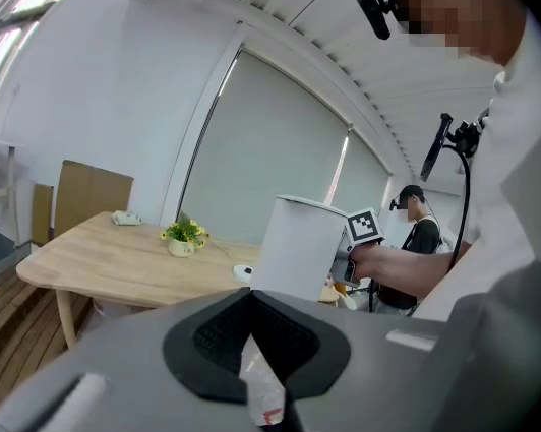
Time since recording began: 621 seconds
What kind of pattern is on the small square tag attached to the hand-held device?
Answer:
Black and white blocky squares
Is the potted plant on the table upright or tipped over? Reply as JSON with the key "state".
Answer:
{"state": "upright"}
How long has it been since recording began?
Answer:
621 seconds
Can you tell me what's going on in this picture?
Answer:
A low, wide-angle view past a dark gripper shows a bright room with a wooden table holding a small pot of yellow flowers, while people with hand-held gear stand on the right.
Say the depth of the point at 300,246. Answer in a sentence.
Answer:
The point at 300,246 lies at roughly 22.5cm from the camera.
